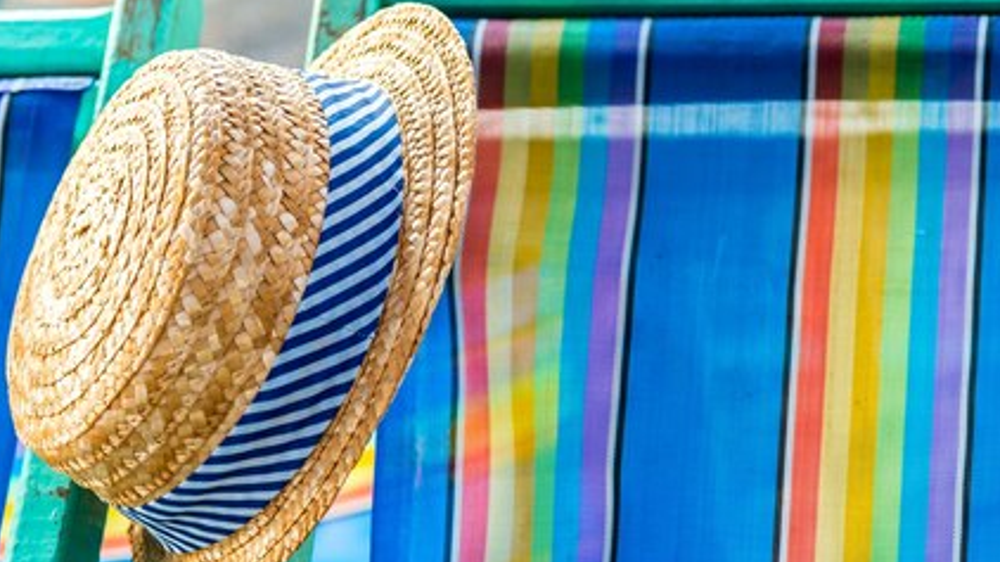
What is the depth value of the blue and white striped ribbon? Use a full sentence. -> The z-distance from the camera to the blue and white striped ribbon is 1.6 meters.
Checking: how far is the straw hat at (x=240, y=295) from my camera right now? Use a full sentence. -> The straw hat at (x=240, y=295) has a depth from the camera of 1.6 meters.
